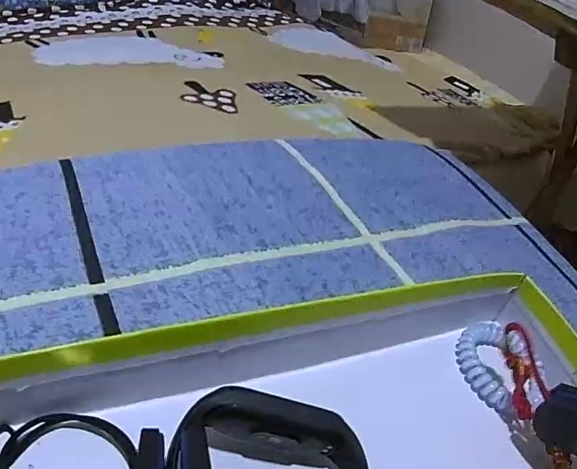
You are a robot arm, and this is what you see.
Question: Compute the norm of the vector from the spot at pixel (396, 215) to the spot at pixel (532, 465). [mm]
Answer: 177 mm

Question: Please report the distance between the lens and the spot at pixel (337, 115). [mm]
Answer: 638 mm

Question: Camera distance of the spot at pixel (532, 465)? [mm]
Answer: 165 mm

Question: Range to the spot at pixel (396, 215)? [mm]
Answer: 300 mm

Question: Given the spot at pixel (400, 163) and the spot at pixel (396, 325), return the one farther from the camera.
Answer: the spot at pixel (400, 163)

